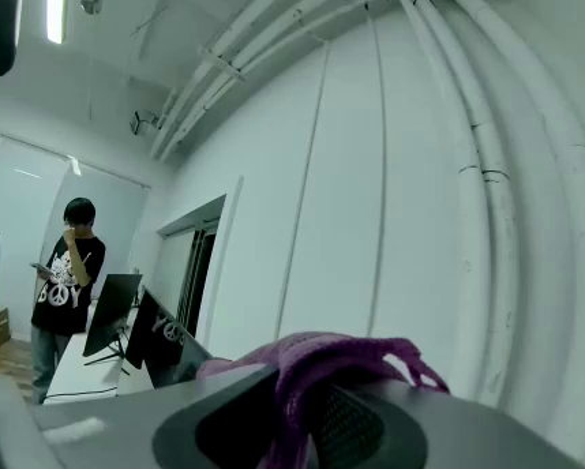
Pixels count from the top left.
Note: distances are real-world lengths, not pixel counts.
Q: Calculate the distance from the spot at pixel (202, 169) to the spot at pixel (475, 258). Answer in a sentence.
A: In the real scene, the spot at pixel (202, 169) and the spot at pixel (475, 258) are separated by 207.2cm, point to point.
Q: I need the actual distance from the spot at pixel (400, 273) to the spot at pixel (203, 266), not the on-screen one. Reply in plain English.
A: Straight-line distance, the spot at pixel (400, 273) to the spot at pixel (203, 266): 169.6cm.
Q: Tell me how far into the scene the spot at pixel (475, 258) sits, measured from the camera. Use a full sentence.
A: The distance between the camera and the spot at pixel (475, 258) comes out to 26.8cm.
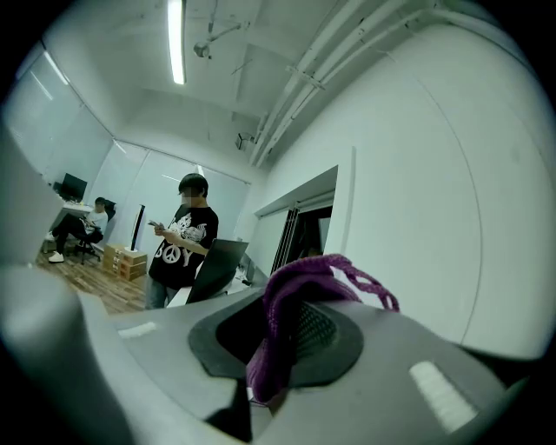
Q: Calculate the distance from the spot at pixel (316, 151) to the spot at pixel (184, 142). Answer in a sentence.
A: In the real scene, the spot at pixel (316, 151) and the spot at pixel (184, 142) are separated by 292.4cm, point to point.
Q: I need the actual distance from the spot at pixel (264, 220) to the spot at pixel (246, 182), not the on-screen one. Reply in plain English.
A: Straight-line distance, the spot at pixel (264, 220) to the spot at pixel (246, 182): 103.3cm.
Q: Tell me how far into the scene the spot at pixel (191, 123) sits, measured from the camera. Use a full sentence.
A: The distance between the camera and the spot at pixel (191, 123) comes out to 233.2cm.
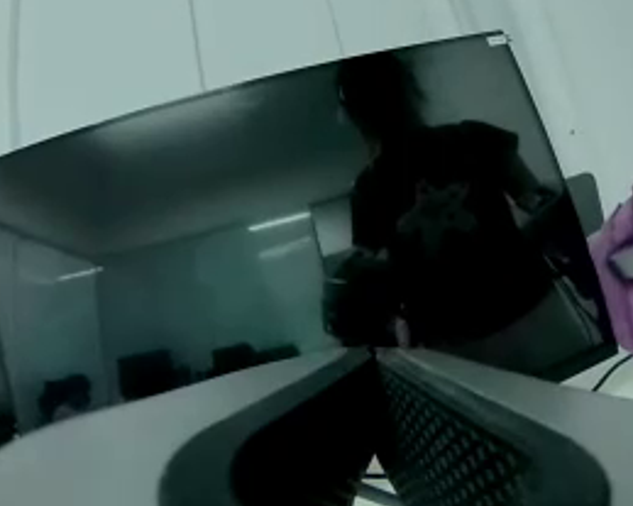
Q: Calculate the distance from the spot at pixel (338, 216) to the spot at pixel (196, 35). Answer in a sentence.
A: In the real scene, the spot at pixel (338, 216) and the spot at pixel (196, 35) are separated by 64.3cm, point to point.
Q: I need the actual distance from the spot at pixel (162, 40) to the spot at pixel (507, 350), not the on-screen one. Reply in plain English.
A: Straight-line distance, the spot at pixel (162, 40) to the spot at pixel (507, 350): 86.1cm.
Q: Tell me how far into the scene the spot at pixel (338, 216) sits, measured from the camera. Use a full sentence.
A: The distance between the camera and the spot at pixel (338, 216) comes out to 34.0cm.
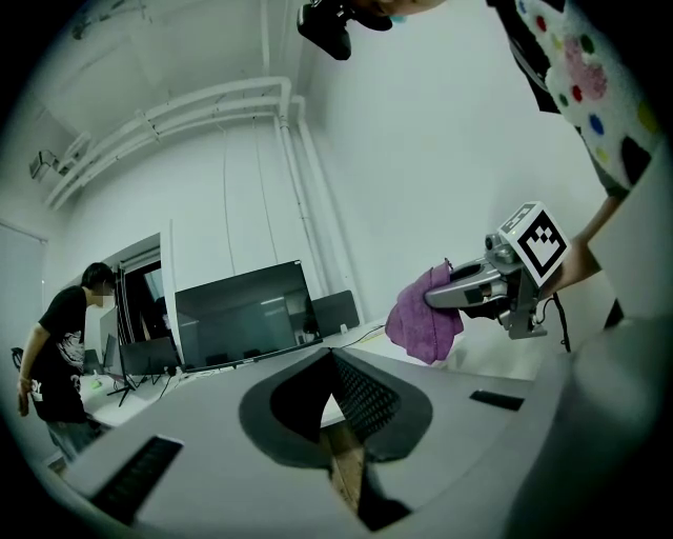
Q: Calculate the distance from the spot at pixel (341, 261) to the spot at pixel (444, 204). Answer in a sentence.
A: In the real scene, the spot at pixel (341, 261) and the spot at pixel (444, 204) are separated by 70.8cm, point to point.
Q: I need the actual distance from the spot at pixel (413, 235) to the spot at pixel (456, 165), not the on-screen one. Reply in plain English.
A: Straight-line distance, the spot at pixel (413, 235) to the spot at pixel (456, 165): 43.2cm.
Q: Tell me how far into the scene the spot at pixel (341, 261) sits, measured from the camera. Use a full sentence.
A: The distance between the camera and the spot at pixel (341, 261) comes out to 109.3cm.
